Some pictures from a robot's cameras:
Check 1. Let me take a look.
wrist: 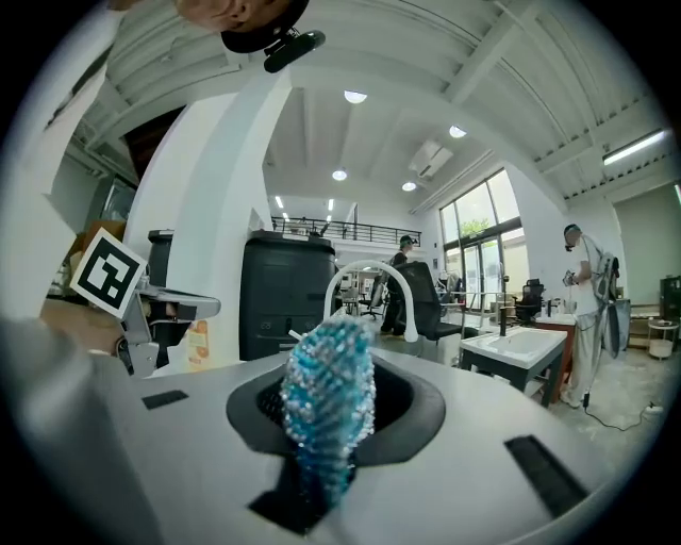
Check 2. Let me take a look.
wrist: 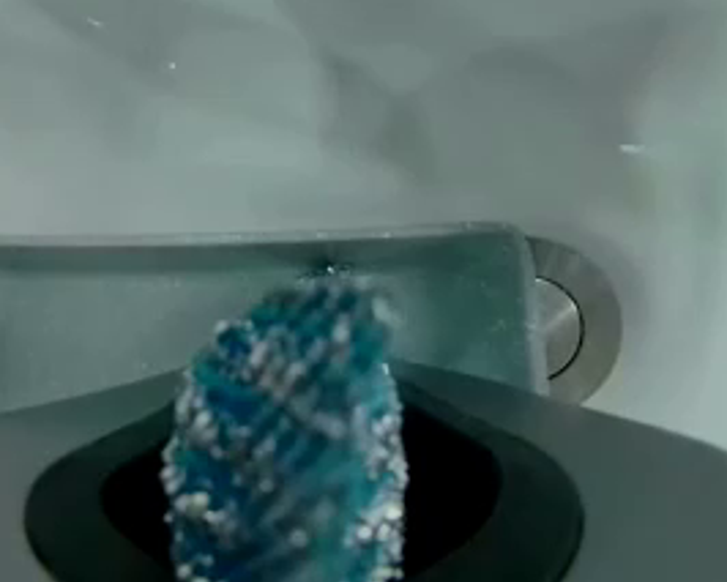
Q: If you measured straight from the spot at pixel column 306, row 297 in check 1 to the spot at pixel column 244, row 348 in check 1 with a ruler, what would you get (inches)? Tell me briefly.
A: 16.8 in
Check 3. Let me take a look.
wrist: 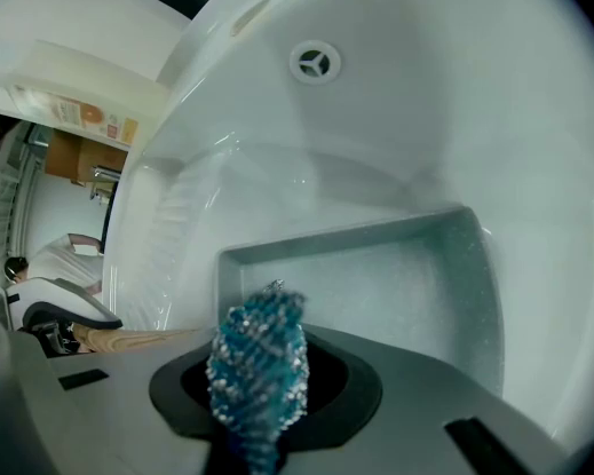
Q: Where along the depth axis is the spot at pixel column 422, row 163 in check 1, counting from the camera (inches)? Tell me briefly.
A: Roughly 170.9 in from the viewpoint.
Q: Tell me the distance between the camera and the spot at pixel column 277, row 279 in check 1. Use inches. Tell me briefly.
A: Close to 31.2 in.
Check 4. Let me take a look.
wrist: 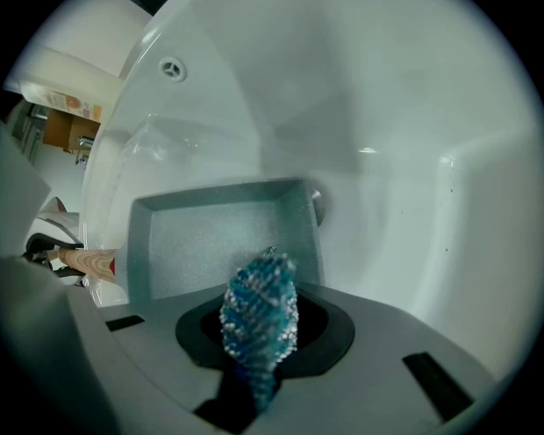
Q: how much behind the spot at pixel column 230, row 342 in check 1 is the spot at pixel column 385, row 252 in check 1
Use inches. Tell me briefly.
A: Around 221.0 in deeper.
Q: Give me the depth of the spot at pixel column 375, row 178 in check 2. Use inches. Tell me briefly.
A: Close to 5.3 in.
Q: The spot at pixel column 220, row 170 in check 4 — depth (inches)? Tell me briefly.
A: About 6.1 in.
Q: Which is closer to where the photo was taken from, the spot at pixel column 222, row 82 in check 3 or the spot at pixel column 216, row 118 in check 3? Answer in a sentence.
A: It looks like the spot at pixel column 222, row 82 in check 3 is nearer.
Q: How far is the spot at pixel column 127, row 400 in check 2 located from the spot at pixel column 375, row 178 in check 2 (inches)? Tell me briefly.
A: Just about 3.8 in.
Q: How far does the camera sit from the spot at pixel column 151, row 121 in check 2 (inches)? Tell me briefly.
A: About 5.4 in from the camera.
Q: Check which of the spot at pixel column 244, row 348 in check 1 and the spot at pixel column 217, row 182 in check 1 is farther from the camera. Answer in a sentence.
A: The farther one is the spot at pixel column 244, row 348 in check 1.
